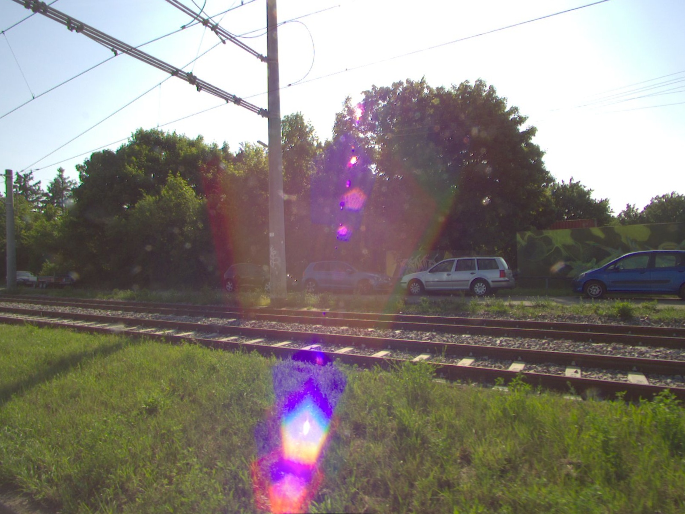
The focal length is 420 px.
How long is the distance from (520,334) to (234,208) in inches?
747

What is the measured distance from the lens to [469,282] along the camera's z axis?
15825mm

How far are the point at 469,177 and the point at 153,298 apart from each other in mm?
22707

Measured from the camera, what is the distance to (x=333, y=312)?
11.1 meters

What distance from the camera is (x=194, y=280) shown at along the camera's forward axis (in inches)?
1036

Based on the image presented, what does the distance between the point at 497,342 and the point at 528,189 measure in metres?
31.7

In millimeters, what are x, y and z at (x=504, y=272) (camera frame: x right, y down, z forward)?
(5828, 543, 15377)

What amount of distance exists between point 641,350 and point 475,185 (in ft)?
90.7

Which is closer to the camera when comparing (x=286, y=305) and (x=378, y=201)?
(x=286, y=305)

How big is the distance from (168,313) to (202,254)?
14.1 meters

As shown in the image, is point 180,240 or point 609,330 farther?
point 180,240

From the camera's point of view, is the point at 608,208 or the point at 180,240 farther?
the point at 608,208

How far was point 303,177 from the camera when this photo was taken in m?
24.0

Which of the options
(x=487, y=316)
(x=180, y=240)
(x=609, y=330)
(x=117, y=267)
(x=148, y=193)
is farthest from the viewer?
(x=148, y=193)

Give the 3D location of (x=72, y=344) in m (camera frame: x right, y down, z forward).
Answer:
(-3.78, 1.18, 5.74)

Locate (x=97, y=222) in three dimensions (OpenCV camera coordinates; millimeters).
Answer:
(-18753, -2571, 31587)

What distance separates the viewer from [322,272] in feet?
61.6

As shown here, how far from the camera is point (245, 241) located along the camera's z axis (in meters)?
24.0

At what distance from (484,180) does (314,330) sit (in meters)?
24.1

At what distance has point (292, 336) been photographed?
7.68 meters

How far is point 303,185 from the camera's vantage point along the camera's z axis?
22.8 metres

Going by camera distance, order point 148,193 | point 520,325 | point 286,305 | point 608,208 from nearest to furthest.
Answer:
1. point 520,325
2. point 286,305
3. point 148,193
4. point 608,208

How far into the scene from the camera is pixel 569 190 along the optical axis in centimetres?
6463
